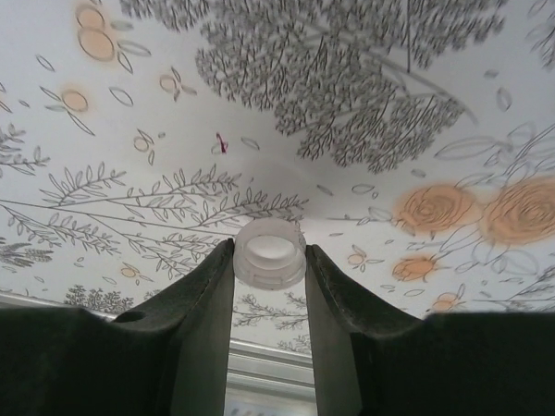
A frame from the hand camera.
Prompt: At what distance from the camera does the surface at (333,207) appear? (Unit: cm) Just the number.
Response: 15.6

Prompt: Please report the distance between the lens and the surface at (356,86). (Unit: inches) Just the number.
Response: 4.8

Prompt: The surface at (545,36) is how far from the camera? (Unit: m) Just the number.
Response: 0.108

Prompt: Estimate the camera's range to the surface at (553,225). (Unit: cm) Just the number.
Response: 15.8

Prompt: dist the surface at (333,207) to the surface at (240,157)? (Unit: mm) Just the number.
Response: 46

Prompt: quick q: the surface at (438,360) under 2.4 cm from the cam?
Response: No.

